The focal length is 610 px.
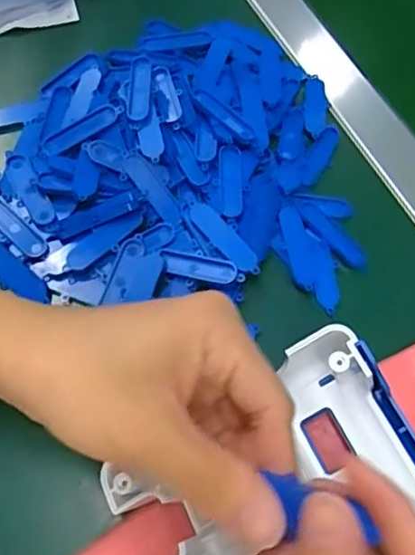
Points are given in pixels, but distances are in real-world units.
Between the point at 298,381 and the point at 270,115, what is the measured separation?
0.610 feet

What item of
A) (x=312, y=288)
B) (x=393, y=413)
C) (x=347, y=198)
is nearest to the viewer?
(x=393, y=413)

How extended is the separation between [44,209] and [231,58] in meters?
0.172

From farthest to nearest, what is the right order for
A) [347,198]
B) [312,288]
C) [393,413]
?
[347,198] → [312,288] → [393,413]

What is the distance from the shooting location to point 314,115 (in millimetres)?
415

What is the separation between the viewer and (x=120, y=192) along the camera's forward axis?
376mm

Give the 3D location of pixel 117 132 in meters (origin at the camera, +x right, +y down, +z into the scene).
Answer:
(-0.058, -0.093, 0.381)

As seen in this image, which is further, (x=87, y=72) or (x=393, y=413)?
(x=87, y=72)

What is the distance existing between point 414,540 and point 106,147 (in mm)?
275

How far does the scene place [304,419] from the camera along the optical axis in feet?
1.045

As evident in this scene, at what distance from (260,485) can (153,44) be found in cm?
32.8

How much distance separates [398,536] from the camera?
0.637ft

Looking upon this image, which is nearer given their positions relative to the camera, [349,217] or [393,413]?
[393,413]

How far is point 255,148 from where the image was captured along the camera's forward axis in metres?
0.386

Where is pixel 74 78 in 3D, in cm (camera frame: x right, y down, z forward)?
(-9.5, -14.3, 42.1)

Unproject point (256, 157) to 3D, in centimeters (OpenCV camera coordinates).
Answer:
(3.2, -7.9, 38.7)

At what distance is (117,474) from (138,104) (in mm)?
221

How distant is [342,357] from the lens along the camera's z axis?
27.7 centimetres

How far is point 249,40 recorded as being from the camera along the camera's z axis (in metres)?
0.435

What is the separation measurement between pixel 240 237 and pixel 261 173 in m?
0.052

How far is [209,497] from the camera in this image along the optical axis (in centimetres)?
21.5

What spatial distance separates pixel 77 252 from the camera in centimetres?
36.7
